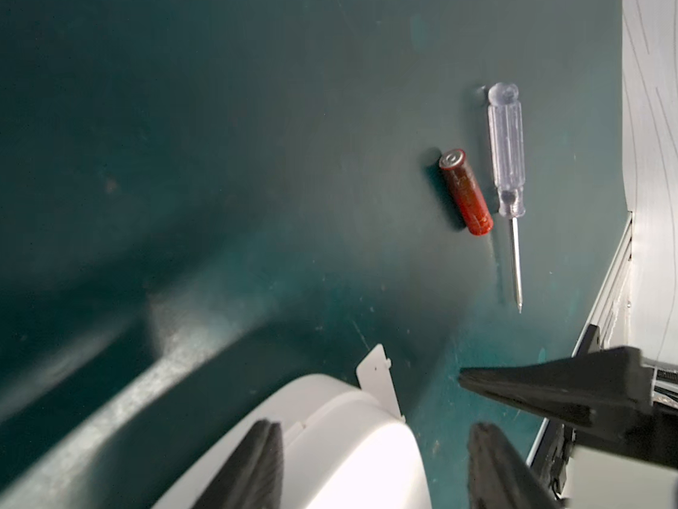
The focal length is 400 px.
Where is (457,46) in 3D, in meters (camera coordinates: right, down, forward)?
(0.058, -0.094, 0.184)

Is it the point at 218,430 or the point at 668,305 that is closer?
the point at 218,430

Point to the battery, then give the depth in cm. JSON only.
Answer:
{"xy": [466, 191], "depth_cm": 19.1}

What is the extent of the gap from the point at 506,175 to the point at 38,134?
212 millimetres

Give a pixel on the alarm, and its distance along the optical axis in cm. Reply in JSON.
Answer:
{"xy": [342, 467], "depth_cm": 11.2}

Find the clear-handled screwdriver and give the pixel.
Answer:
(506, 166)

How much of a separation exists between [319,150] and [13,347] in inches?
3.58

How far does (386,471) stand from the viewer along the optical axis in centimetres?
12.6

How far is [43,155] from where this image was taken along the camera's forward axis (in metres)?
0.09

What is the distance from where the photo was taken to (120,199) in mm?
99

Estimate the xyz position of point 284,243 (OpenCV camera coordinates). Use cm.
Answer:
(-1.7, -0.4, 13.4)

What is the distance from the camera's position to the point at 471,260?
0.23m

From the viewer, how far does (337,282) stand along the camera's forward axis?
0.15m

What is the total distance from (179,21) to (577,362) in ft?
0.69

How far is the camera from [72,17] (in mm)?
87

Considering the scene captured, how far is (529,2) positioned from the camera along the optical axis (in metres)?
0.23

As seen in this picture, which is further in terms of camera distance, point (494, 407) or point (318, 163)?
point (494, 407)

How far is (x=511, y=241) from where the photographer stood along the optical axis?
258 millimetres

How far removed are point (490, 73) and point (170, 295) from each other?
0.19 metres

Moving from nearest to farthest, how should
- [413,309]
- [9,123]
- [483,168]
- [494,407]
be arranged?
[9,123]
[413,309]
[483,168]
[494,407]
